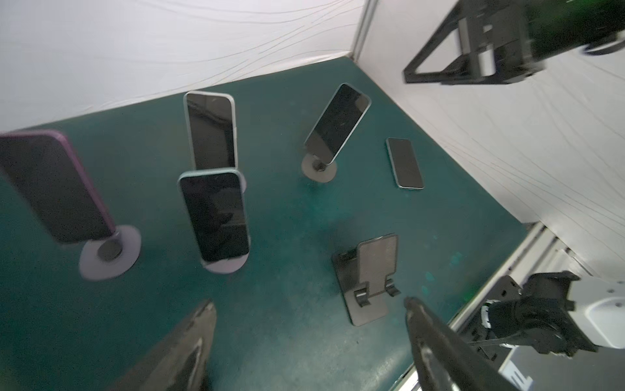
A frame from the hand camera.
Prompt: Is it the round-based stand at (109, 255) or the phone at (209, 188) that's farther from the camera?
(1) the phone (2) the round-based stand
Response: 2

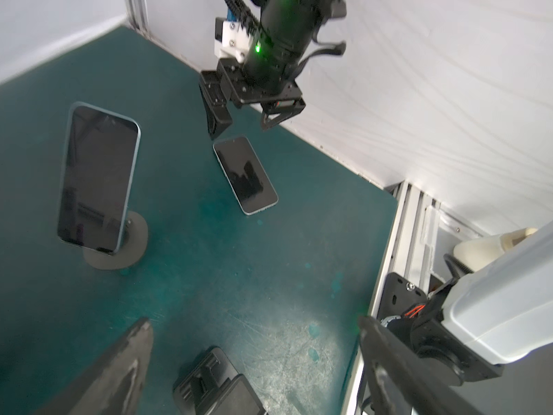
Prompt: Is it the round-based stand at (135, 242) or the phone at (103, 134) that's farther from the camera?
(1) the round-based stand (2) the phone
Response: 1

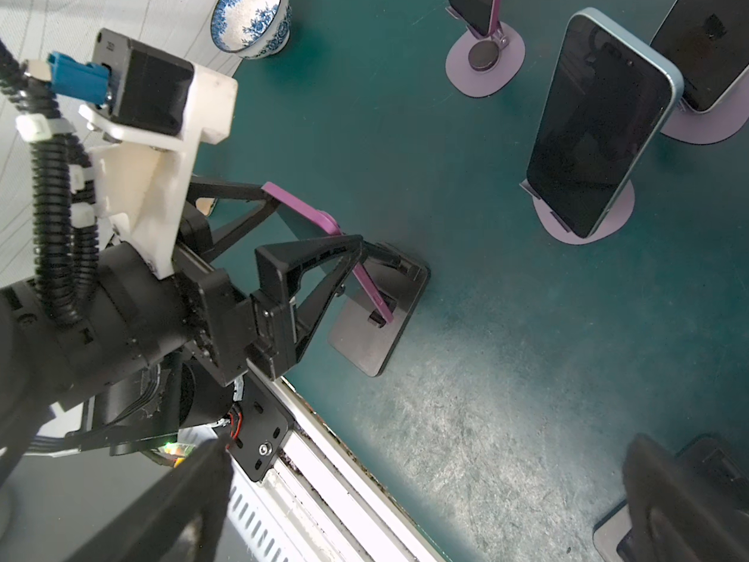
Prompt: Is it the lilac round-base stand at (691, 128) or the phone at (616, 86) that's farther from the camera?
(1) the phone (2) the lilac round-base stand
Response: 2

